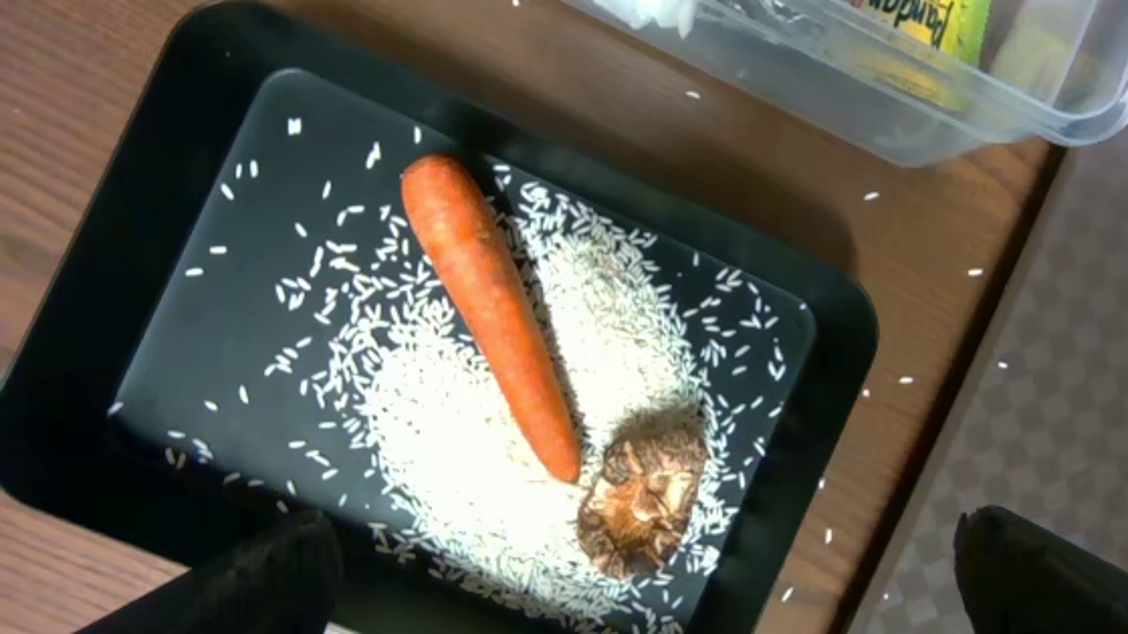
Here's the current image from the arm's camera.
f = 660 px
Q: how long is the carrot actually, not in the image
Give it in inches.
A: 5 in
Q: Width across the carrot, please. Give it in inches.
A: 1 in
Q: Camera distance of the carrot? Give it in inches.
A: 9 in
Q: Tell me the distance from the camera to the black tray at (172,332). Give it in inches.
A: 10 in
